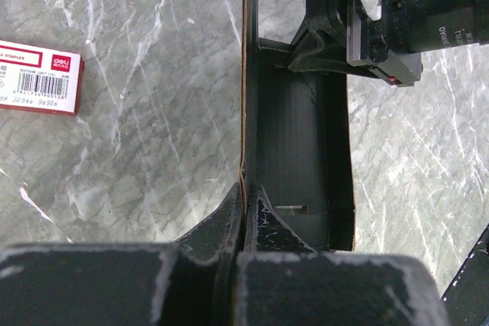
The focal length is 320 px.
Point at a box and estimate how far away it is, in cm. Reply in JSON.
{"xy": [17, 77], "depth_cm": 18.5}
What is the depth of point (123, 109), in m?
0.219
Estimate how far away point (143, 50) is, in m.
0.228
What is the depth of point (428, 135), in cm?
32.8
